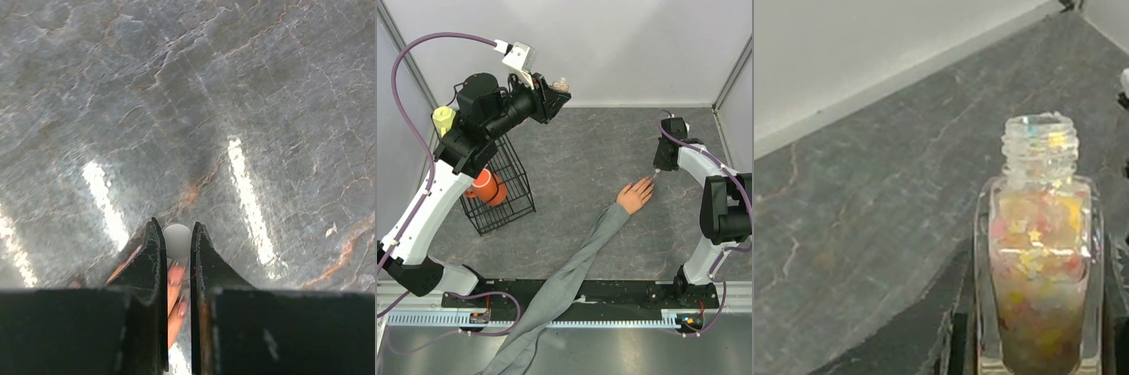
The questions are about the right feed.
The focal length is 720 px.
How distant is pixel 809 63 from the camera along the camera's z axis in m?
0.752

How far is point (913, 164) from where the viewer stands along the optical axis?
761 mm

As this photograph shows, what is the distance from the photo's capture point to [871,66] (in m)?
0.820

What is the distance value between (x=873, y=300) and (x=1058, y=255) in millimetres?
566

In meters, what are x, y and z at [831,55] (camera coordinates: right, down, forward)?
(-0.112, -0.138, 0.766)

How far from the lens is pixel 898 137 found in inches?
30.79

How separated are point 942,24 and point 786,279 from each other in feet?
1.173

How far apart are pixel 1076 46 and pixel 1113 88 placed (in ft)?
0.265

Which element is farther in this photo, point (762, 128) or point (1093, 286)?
point (762, 128)

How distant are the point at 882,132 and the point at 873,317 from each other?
0.220 m

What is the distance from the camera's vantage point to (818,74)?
0.771 meters

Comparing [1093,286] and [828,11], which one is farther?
[828,11]

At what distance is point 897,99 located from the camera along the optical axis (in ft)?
2.678

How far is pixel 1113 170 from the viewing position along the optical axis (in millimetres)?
780

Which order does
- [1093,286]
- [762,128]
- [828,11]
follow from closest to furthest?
[1093,286]
[828,11]
[762,128]

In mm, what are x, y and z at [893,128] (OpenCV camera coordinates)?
(-50, -65, 789)

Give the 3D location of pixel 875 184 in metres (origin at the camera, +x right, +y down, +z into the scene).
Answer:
(-0.065, -0.003, 0.742)

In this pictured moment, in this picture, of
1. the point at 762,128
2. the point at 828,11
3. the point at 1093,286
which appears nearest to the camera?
the point at 1093,286

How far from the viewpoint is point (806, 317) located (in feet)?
2.125

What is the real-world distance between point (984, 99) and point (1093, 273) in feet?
2.390

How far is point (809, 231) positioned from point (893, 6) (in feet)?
0.844

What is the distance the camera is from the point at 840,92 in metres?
0.806
